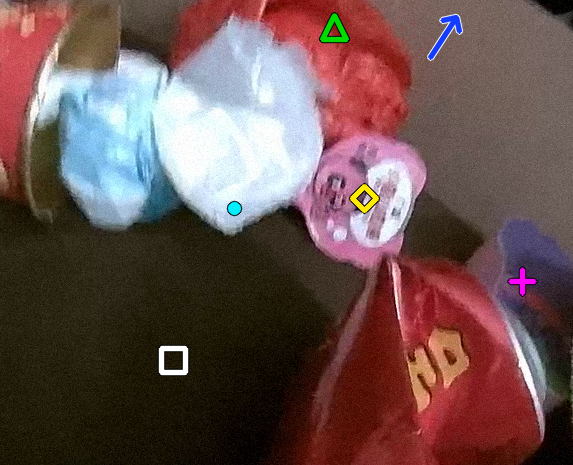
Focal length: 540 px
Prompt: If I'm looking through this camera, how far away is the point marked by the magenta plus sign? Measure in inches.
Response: 8

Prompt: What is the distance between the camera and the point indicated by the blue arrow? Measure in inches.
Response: 9

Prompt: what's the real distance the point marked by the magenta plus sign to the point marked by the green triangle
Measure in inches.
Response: 5

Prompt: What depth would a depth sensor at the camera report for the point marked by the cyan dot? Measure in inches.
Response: 6

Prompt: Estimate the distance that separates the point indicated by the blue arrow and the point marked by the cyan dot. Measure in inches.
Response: 6

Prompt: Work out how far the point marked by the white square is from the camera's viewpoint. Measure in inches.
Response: 6

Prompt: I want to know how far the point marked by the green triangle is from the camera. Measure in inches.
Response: 9

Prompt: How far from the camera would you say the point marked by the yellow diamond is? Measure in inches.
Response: 8

